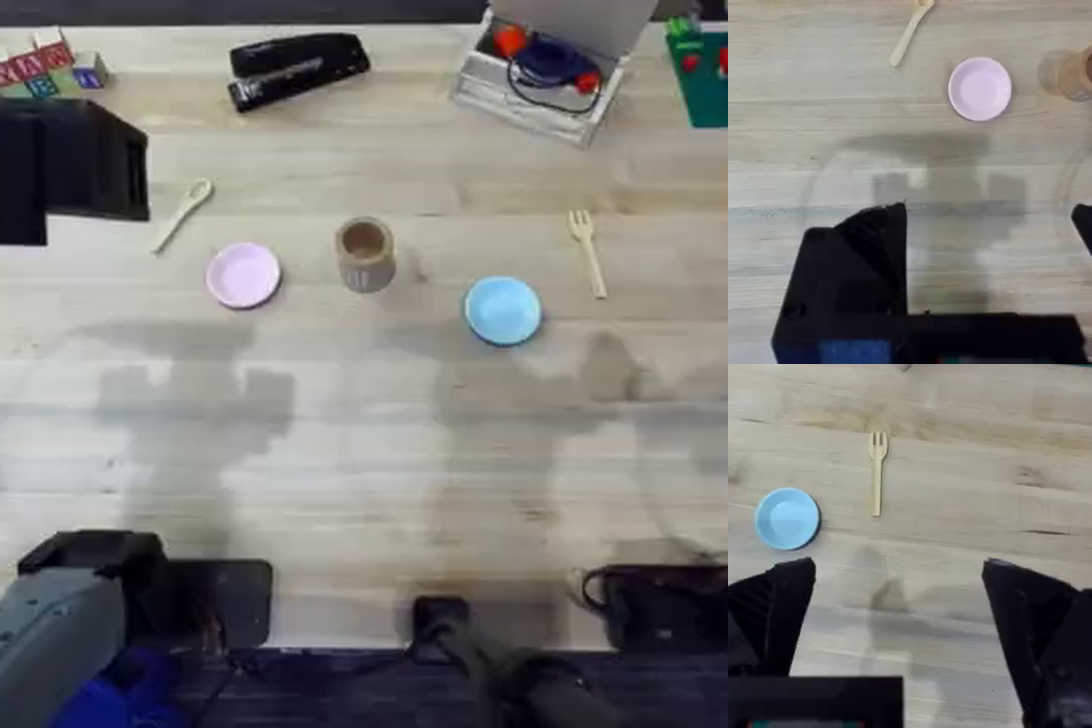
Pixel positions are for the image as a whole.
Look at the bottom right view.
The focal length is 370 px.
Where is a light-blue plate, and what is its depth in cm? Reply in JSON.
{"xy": [788, 519], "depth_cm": 46.3}
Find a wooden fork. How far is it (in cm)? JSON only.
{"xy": [877, 470], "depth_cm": 47.2}
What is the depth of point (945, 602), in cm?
45.2
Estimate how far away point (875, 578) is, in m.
0.457
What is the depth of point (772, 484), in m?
0.476
